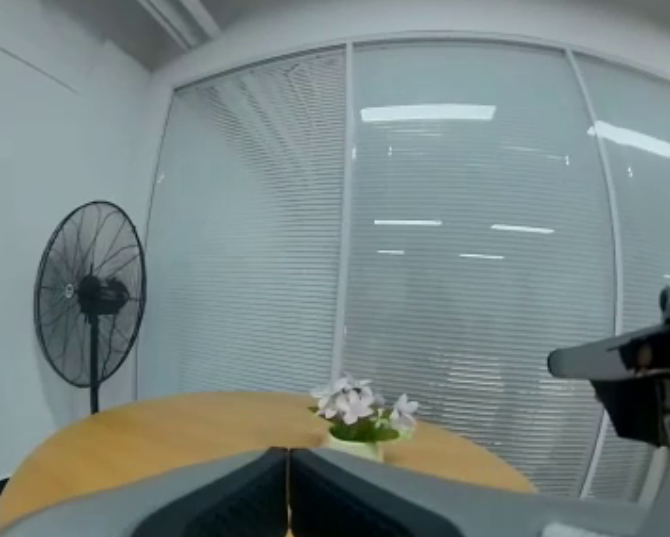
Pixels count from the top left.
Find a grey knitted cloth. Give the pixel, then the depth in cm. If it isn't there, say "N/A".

N/A

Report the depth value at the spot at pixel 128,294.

103.2cm.

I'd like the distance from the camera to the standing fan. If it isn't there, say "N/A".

88.8cm.

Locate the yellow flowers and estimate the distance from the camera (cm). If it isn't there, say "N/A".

N/A

